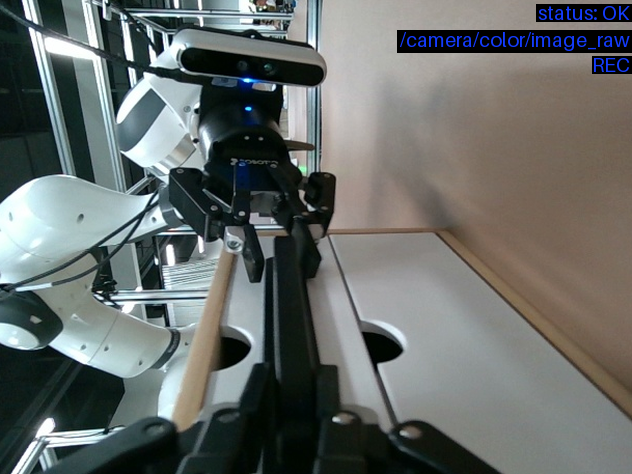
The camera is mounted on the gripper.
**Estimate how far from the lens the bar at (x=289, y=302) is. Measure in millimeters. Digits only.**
191

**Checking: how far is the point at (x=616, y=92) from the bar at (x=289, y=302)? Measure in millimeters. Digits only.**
183

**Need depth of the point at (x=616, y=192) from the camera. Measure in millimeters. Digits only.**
187

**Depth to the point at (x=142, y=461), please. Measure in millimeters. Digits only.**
102

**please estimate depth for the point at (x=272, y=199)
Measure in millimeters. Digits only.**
296

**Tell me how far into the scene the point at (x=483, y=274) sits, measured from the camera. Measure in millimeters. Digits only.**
287

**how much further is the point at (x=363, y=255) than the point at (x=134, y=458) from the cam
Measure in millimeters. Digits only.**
210

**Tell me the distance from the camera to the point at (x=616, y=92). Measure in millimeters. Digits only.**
186

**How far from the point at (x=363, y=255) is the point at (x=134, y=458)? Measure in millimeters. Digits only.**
230

